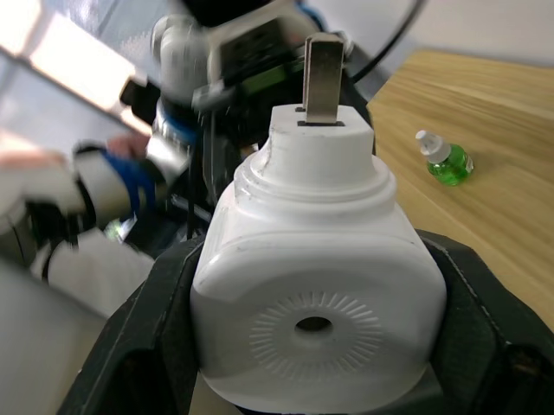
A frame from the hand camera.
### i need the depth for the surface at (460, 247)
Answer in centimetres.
7.9 centimetres.

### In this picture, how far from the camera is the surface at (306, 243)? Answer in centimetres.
6.5 centimetres.

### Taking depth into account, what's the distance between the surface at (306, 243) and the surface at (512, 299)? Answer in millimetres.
39 millimetres.

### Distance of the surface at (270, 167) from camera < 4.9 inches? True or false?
True.

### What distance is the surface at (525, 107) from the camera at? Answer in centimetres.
39.6 centimetres.

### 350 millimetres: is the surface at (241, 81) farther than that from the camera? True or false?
False.

